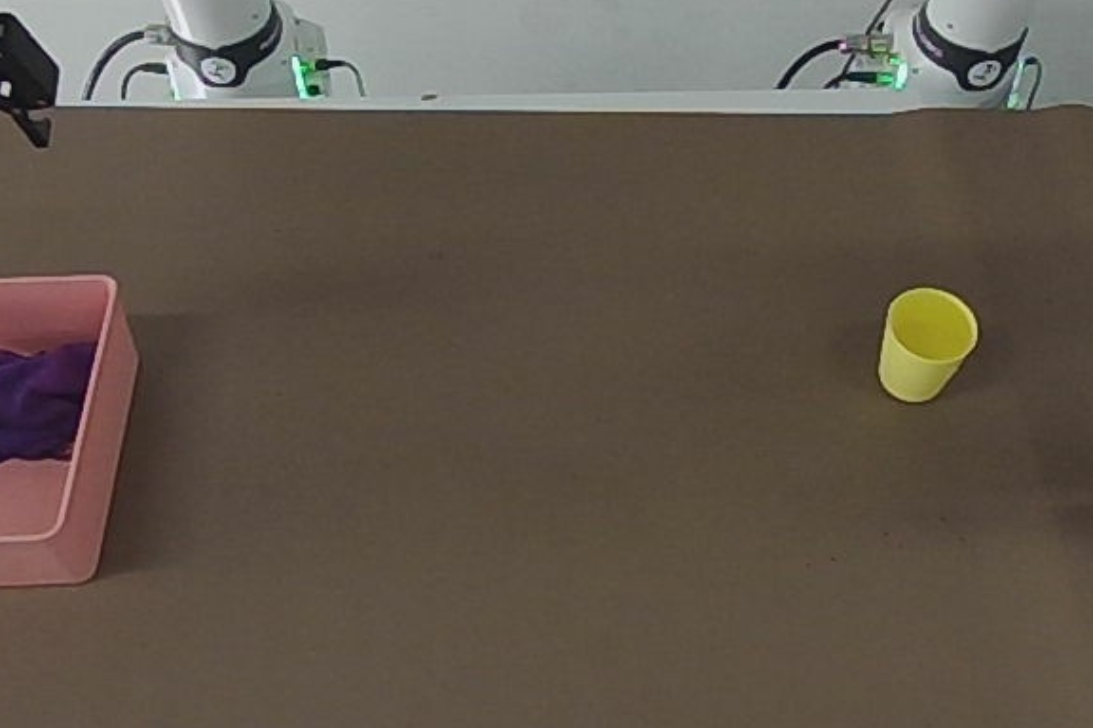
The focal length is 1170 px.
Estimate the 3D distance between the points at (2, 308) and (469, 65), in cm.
111.9
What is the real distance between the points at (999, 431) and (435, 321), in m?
0.513
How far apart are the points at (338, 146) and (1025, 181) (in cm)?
70.6
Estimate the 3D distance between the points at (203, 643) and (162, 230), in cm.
43.2
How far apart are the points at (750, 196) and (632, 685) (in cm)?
51.9
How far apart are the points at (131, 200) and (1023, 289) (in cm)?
87.5
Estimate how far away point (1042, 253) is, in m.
1.135
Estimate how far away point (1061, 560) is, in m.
0.948
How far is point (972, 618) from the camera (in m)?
0.920
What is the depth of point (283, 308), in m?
1.088
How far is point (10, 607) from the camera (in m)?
0.910
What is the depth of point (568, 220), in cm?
115.7
